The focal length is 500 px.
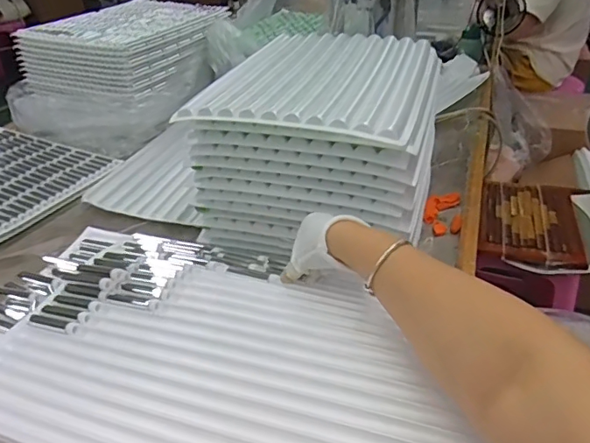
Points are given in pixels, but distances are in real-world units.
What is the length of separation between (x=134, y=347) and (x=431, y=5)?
5.388 feet

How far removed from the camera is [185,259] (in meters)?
0.609

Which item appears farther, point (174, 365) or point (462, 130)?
point (462, 130)

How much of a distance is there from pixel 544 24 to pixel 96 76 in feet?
5.701

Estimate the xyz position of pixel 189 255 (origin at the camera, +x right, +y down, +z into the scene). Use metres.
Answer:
(-0.133, 0.042, 0.623)

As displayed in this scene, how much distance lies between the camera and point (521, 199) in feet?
4.453

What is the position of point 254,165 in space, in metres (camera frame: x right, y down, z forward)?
(-0.055, -0.075, 0.670)

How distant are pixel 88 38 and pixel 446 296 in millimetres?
1082

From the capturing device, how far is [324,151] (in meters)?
0.626

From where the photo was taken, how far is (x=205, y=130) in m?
0.662

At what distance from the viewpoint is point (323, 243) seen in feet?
1.614

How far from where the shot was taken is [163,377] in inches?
18.27

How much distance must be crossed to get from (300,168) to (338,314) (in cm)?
21.7

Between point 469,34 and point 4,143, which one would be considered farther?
point 469,34

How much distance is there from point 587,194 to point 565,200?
6.3cm

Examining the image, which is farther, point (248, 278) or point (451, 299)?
point (248, 278)

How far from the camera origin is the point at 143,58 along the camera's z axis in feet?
3.763

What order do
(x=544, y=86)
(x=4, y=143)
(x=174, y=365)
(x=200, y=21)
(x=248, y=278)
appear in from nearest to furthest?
(x=174, y=365) → (x=248, y=278) → (x=4, y=143) → (x=200, y=21) → (x=544, y=86)

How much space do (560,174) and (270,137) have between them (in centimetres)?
144.9

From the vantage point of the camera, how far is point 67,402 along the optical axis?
0.452m

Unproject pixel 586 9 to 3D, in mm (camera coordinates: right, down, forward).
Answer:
(1107, -807, 1887)

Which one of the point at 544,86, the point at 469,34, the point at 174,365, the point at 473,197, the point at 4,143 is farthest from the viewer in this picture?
the point at 544,86

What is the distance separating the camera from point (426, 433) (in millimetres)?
384
